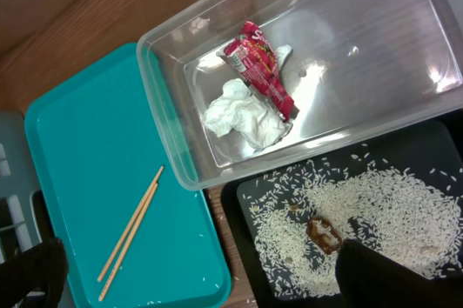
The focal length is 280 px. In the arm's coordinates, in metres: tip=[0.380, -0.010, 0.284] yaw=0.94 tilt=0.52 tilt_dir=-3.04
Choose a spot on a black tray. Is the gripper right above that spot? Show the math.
Black tray: at (455, 128)
Where the gripper would land: (281, 167)
Offset right in the image ≈ 0.176 m
Offset up in the image ≈ 0.049 m
Image right, in the arm's axes = (cos(yaw), sin(yaw)) = (cos(0.94), sin(0.94)) = (0.590, 0.808)
Image up, in the arm's axes = (-sin(yaw), cos(yaw)) = (-0.808, 0.590)
Move = offset right × image right + offset up × image up = 0.176 × (0.590, 0.808) + 0.049 × (-0.808, 0.590) = (0.064, 0.171) m
New position = tip + move = (0.380, -0.010) + (0.064, 0.171) = (0.444, 0.161) m
Length of the move = √(0.064² + 0.171²) = 0.183 m
Lined up (within 0.02 m)? 0.183 ≥ 0.02, so no
